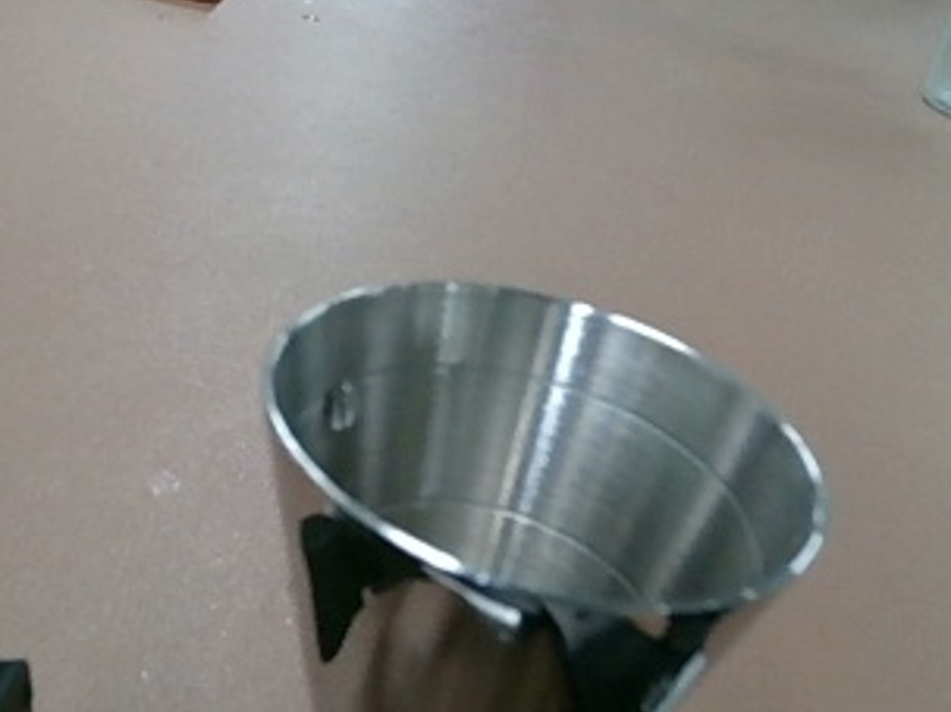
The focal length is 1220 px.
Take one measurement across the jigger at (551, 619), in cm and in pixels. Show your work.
Physical size ≈ 3.8 cm
Edges: (304, 649), (762, 595)
Apparent size = sqrt((762 - 304)^2 + (649 - 595)^2) = 461 px
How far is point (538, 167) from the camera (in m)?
0.496
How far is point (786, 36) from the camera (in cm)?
82.3
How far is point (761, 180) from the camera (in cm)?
53.6
